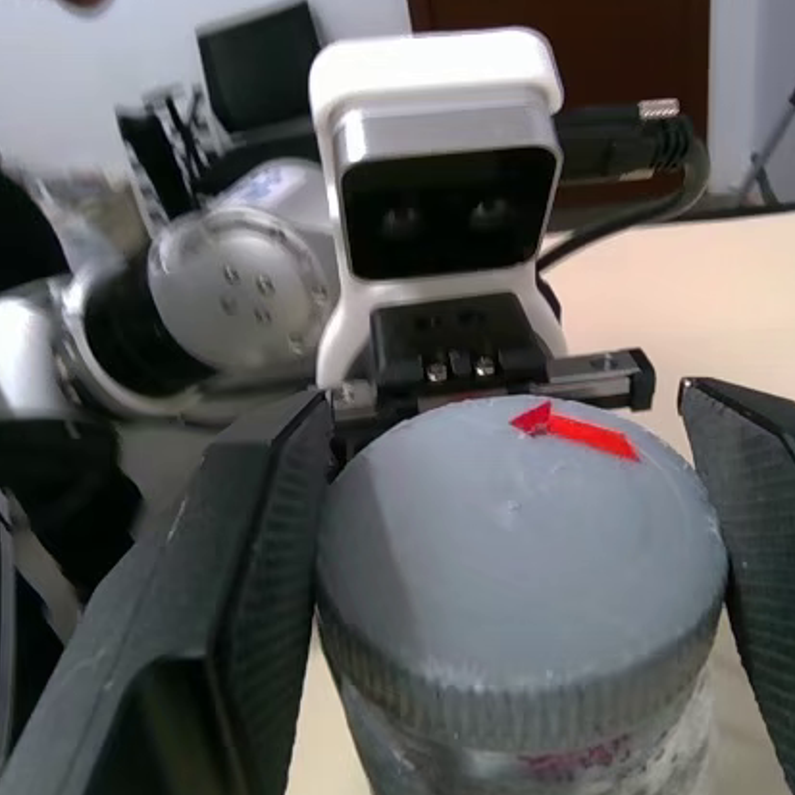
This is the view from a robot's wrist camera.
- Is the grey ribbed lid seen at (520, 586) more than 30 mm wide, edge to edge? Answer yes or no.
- Yes.
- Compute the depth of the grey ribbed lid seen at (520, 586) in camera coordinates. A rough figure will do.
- 78 mm.
